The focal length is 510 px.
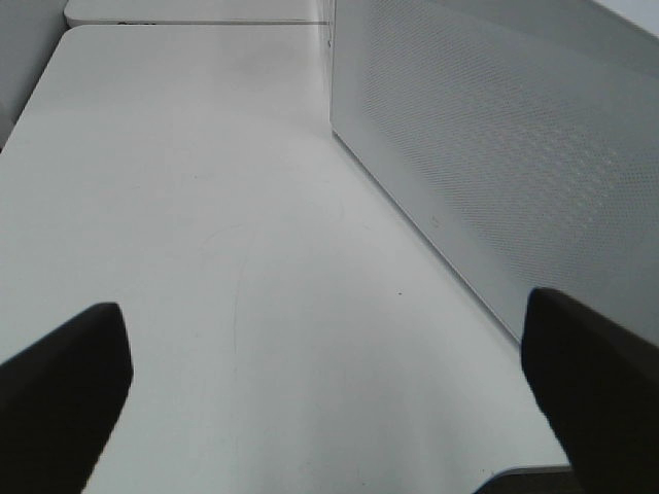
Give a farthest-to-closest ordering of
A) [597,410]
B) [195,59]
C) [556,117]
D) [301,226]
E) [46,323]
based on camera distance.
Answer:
1. [195,59]
2. [301,226]
3. [46,323]
4. [556,117]
5. [597,410]

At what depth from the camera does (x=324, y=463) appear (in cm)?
33.2

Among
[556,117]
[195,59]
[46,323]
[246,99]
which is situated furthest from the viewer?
[195,59]

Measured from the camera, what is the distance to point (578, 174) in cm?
27.4

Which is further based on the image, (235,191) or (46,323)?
(235,191)

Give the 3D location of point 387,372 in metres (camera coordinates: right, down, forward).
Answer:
(0.044, 0.108, 0.373)

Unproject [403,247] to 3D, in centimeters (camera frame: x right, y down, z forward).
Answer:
(6.7, 2.0, 44.8)

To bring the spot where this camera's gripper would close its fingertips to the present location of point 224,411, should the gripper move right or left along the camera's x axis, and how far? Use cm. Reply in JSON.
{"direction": "left", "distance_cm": 7.1}

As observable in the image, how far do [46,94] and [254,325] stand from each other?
1.296ft

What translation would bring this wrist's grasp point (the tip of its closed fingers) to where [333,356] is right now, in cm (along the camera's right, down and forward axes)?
(0.4, 6.7, 25.9)

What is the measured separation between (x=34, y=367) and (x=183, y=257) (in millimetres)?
356

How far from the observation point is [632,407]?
0.085 meters

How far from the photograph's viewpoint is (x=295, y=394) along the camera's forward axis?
0.361 m

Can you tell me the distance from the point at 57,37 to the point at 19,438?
0.725 meters

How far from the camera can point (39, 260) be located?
0.433m

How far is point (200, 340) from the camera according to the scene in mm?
387

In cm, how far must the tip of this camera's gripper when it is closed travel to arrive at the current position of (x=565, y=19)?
21.6

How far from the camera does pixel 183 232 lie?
1.493ft

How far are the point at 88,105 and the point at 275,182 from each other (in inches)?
9.71

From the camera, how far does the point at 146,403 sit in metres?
0.355

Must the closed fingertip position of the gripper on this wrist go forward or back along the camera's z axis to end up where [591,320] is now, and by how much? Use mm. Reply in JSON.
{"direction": "back", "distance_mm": 20}

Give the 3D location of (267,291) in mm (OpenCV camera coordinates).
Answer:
(-50, 55, 416)

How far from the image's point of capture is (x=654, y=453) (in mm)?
80

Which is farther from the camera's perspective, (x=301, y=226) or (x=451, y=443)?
(x=301, y=226)

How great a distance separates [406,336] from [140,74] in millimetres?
447

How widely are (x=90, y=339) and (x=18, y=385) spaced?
0.067 feet
